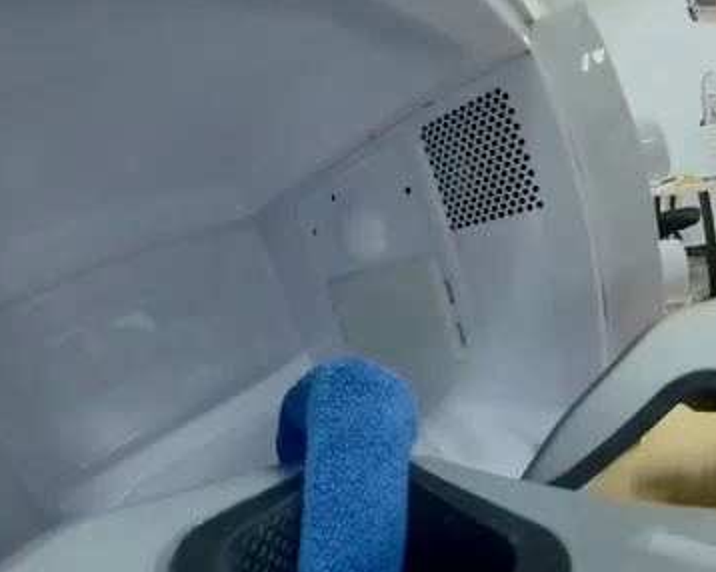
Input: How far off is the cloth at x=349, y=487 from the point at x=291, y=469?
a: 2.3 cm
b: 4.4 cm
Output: a
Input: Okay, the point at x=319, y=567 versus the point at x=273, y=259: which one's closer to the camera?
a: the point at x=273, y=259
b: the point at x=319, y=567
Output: b
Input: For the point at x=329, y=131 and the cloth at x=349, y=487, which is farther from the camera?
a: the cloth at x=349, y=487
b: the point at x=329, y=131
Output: b
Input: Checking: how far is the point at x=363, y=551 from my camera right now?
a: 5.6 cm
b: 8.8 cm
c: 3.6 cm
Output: a
